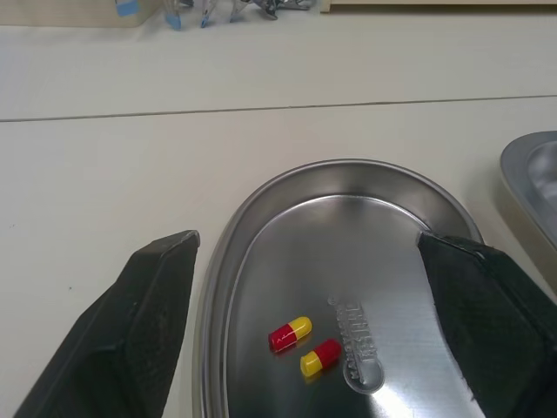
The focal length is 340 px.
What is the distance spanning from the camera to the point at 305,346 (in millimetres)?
133

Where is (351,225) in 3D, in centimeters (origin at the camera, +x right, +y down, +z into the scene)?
(3.4, 0.9, 17.1)

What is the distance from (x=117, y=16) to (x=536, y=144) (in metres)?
0.408

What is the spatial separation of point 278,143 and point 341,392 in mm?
150

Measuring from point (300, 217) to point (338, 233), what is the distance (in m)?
0.021

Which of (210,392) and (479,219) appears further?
(479,219)

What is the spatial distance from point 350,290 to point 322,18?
0.357m

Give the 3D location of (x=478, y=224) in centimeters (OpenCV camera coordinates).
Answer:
(9.7, 0.8, 16.8)

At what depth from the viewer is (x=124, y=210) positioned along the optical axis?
0.181 meters

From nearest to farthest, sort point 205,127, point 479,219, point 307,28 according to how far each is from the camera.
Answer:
point 479,219
point 205,127
point 307,28

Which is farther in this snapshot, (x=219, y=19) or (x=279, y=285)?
(x=219, y=19)

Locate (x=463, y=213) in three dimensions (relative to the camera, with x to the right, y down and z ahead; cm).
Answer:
(8.4, 0.2, 15.8)

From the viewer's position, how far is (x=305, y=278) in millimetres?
154

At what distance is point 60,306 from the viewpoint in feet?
0.466

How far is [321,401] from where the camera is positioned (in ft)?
0.395

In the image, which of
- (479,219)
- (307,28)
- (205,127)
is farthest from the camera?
(307,28)

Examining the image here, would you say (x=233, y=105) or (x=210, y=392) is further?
(x=233, y=105)

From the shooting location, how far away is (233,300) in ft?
0.428

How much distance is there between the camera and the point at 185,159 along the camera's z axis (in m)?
0.211

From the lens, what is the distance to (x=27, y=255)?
6.33 inches

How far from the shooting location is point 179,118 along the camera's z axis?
0.808 feet

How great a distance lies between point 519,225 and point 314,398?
0.128m

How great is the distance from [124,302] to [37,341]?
0.102m
